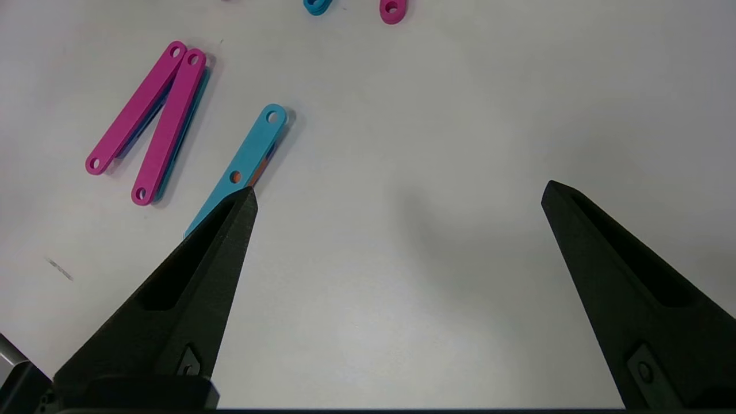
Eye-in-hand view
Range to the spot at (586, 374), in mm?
approximately 200 mm

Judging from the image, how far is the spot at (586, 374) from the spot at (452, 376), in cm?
approximately 7.1 cm

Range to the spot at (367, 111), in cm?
approximately 25.9 cm

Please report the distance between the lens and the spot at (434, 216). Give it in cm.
approximately 23.5 cm

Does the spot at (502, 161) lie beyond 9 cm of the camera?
yes

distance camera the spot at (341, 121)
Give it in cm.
approximately 26.3 cm

